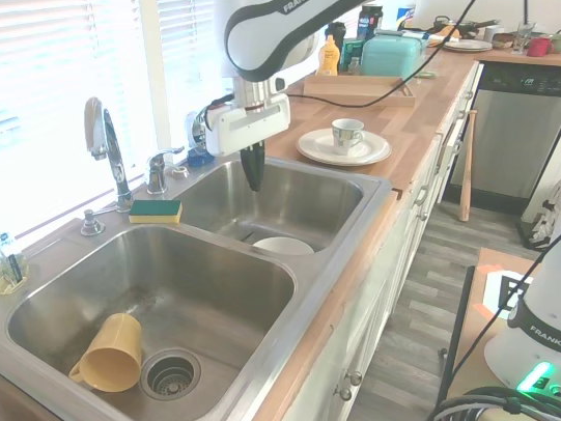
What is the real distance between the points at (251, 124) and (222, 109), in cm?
7.0
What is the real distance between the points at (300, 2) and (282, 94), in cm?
25.5
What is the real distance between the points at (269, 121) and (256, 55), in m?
0.218
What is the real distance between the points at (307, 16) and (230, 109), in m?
0.214
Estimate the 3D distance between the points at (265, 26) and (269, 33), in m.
0.010
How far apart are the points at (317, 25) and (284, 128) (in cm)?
29.4
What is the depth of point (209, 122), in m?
0.695
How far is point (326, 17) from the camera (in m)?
0.518
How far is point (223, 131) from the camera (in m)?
0.701
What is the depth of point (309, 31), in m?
0.534
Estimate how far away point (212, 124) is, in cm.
69.9
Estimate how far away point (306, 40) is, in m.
0.612
